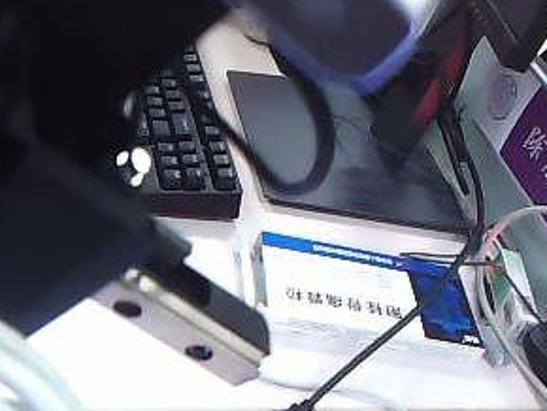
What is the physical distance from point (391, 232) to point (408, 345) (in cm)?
15.8

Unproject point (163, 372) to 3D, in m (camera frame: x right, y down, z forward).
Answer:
(-0.079, 0.120, 0.610)

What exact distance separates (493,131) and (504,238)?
11.0 cm

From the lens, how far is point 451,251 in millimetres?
838

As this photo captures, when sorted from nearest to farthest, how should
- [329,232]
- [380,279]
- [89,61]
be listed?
[89,61]
[380,279]
[329,232]

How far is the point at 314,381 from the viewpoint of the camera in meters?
0.649

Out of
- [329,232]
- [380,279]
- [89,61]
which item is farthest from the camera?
[329,232]

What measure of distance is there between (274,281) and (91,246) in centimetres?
55.4

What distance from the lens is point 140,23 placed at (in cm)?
14.0

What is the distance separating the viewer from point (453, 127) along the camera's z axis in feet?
2.999

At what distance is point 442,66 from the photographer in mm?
842

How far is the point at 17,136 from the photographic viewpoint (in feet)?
0.455

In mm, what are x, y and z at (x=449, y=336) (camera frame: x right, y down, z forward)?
(143, 107, 708)

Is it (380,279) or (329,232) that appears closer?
(380,279)

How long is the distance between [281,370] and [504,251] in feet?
0.930

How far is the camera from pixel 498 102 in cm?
86.1

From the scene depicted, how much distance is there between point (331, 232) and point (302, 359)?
6.58 inches

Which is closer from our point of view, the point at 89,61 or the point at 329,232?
the point at 89,61

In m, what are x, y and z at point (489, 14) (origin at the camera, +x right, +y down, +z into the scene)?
(0.148, -0.132, 0.615)

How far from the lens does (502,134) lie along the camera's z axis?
0.852m

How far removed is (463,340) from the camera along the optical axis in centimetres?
71.1

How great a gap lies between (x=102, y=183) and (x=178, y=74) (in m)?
0.731
